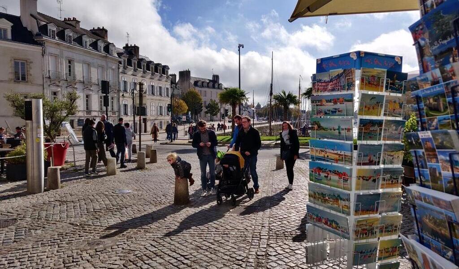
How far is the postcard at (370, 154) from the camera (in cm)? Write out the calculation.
Opposite edges: (357, 154), (381, 154)
Actual size: about 26.7 cm
Size in the image = 381 - 357 = 24 px
Focal length: about 330 px
Distance from the camera = focal length * actual size / size in the image = 330 * 26.7 / 24 = 367.1 cm
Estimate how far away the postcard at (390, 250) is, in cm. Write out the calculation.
Opposite edges: (378, 249), (399, 249)
Actual size: about 22.9 cm
Size in the image = 399 - 378 = 21 px
Distance from the camera = focal length * actual size / size in the image = 330 * 22.9 / 21 = 359.9 cm
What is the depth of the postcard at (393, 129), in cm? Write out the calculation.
Opposite edges: (383, 130), (403, 130)
Actual size: about 23.0 cm
Size in the image = 403 - 383 = 20 px
Distance from the camera = focal length * actual size / size in the image = 330 * 23.0 / 20 = 379.5 cm
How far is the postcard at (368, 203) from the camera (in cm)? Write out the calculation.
Opposite edges: (354, 203), (379, 203)
Actual size: about 27.4 cm
Size in the image = 379 - 354 = 25 px
Distance from the camera = focal length * actual size / size in the image = 330 * 27.4 / 25 = 361.7 cm
